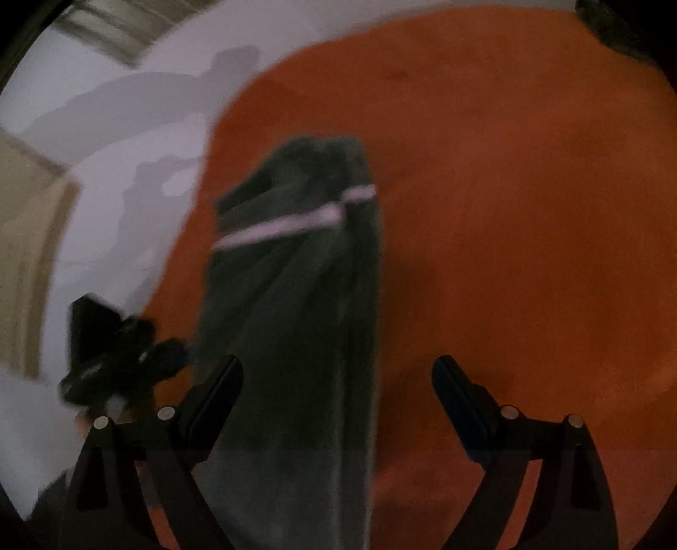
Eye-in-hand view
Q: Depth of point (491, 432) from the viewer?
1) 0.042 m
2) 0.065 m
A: 2
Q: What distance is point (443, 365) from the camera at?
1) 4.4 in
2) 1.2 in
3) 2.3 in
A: 1
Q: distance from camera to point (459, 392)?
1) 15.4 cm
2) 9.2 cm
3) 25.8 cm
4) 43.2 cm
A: 2
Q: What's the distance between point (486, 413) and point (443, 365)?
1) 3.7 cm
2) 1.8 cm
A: 1
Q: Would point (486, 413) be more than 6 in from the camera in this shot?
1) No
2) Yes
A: 1
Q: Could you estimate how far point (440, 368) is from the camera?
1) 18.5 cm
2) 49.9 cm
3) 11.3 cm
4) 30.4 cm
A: 3
